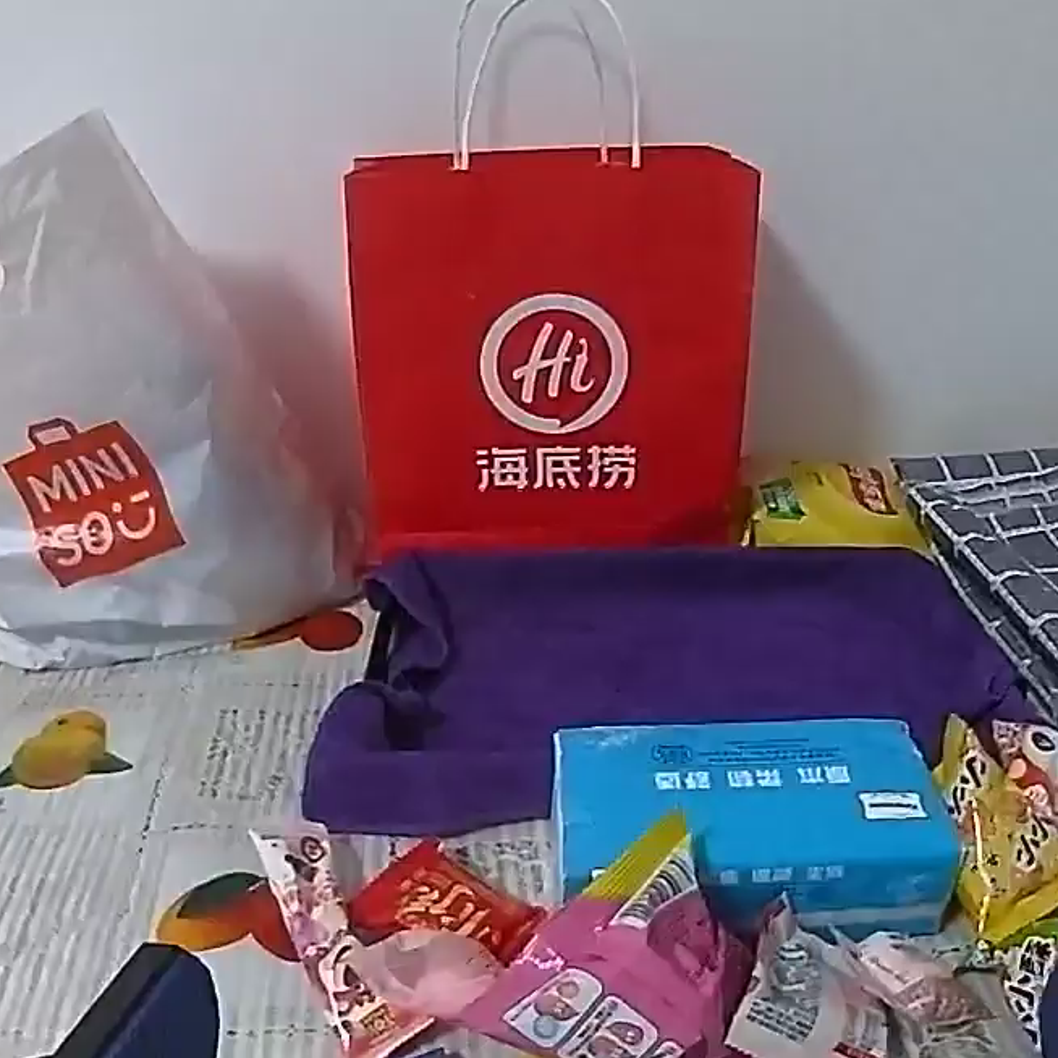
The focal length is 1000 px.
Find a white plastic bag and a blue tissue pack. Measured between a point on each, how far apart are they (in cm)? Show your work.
White plastic bag: at (76, 419), depth ≈ 46.5 cm
Blue tissue pack: at (822, 814), depth ≈ 37.6 cm
Gap across the image ≈ 41.8 cm
Depth gap = 46.5 − 37.6 = 8.9 cm
Total distance = √(gap across the image² + depth gap²) = √(41.8² + 8.9²) = 42.7 cm
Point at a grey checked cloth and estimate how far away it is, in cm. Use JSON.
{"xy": [1055, 544], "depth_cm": 64.5}
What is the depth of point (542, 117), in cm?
56.7
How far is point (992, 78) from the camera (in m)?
0.59
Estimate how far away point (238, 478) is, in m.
0.53
